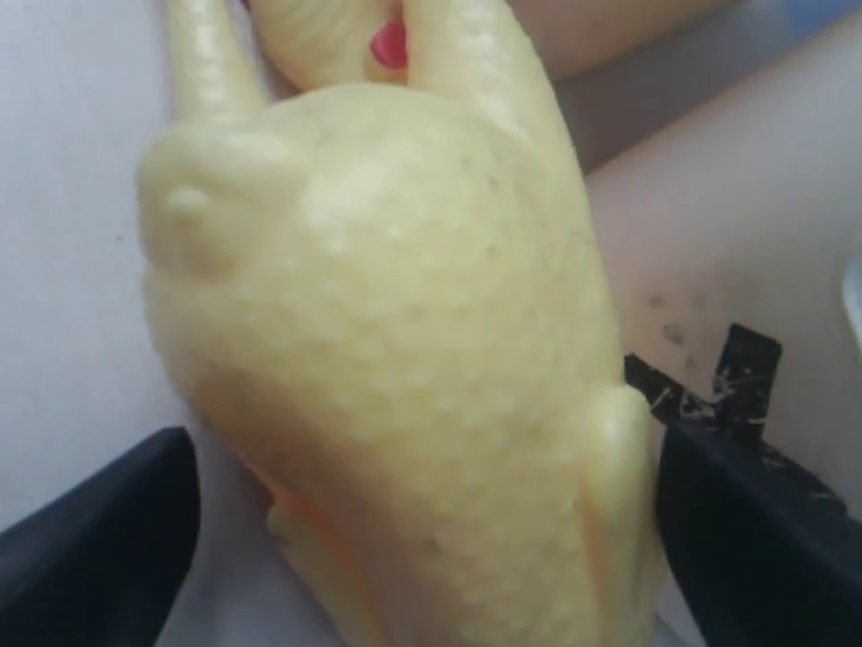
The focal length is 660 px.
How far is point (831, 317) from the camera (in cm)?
12.4
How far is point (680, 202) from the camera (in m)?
0.151
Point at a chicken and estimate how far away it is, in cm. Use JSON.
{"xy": [381, 316], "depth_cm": 9.0}
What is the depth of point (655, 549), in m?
0.116
